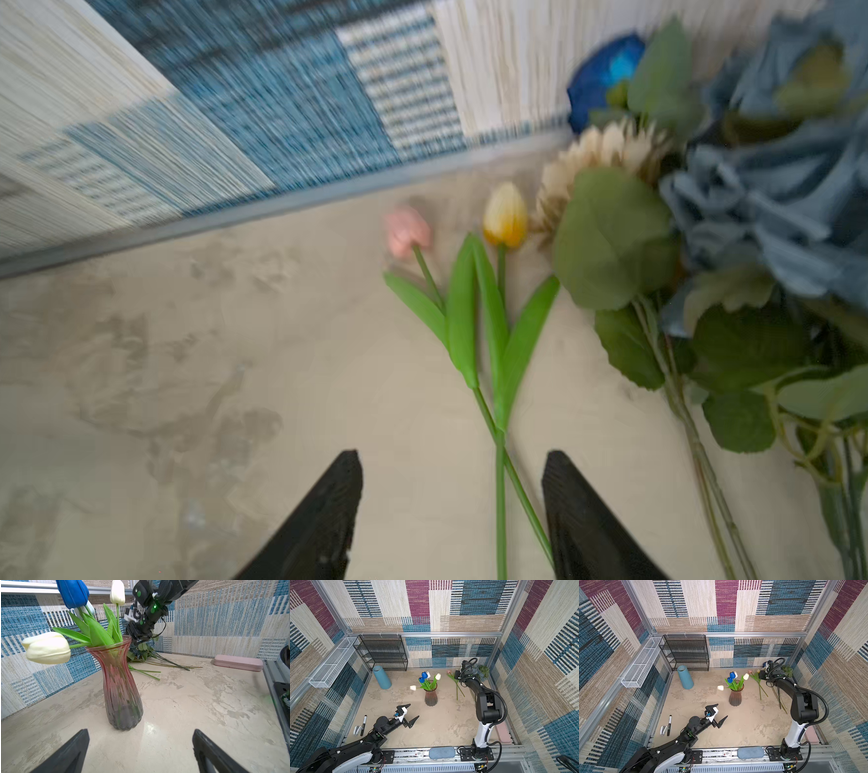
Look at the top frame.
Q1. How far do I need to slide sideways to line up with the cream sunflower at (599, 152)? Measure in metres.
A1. It comes to 0.084m right.

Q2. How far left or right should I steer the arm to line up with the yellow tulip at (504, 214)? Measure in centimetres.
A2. It comes to 3.9cm right.

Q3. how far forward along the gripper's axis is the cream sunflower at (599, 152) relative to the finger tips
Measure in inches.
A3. That'd be 5.2in.

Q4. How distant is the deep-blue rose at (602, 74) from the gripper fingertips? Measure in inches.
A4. 10.1in away.

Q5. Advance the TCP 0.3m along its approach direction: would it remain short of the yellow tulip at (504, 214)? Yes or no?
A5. no

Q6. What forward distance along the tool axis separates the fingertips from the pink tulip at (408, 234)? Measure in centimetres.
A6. About 20.0cm, forward only.

